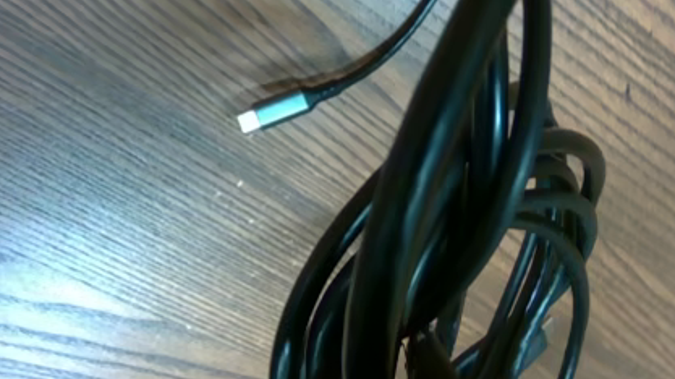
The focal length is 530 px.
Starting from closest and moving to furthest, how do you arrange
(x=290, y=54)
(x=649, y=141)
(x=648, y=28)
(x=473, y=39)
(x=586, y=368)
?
(x=473, y=39) → (x=290, y=54) → (x=648, y=28) → (x=649, y=141) → (x=586, y=368)

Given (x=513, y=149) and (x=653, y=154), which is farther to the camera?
(x=653, y=154)

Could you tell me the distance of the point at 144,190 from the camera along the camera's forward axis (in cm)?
23.7

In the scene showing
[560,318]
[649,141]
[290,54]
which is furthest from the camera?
[560,318]

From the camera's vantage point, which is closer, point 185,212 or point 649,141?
point 185,212

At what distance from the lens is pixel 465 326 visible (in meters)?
0.300

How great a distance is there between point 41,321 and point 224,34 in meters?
0.155

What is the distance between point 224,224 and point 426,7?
133 millimetres

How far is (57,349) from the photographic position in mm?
262

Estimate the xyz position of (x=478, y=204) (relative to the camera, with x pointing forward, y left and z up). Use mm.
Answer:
(84, -23, -3)

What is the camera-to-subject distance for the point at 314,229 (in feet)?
0.848

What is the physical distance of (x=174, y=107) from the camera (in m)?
0.224

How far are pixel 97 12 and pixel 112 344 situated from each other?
154mm

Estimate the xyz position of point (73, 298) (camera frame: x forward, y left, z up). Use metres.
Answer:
(0.253, 0.118, -0.049)

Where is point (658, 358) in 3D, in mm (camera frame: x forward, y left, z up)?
(349, -225, -119)

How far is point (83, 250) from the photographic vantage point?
0.799ft

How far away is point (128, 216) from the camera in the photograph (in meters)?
0.240

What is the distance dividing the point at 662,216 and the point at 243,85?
25.2cm

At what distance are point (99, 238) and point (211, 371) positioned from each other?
9.2cm

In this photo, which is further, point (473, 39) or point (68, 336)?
point (68, 336)

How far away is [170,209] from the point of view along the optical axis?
0.242 meters

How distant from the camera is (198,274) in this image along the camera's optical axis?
10.18 inches

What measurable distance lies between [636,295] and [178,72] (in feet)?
0.976
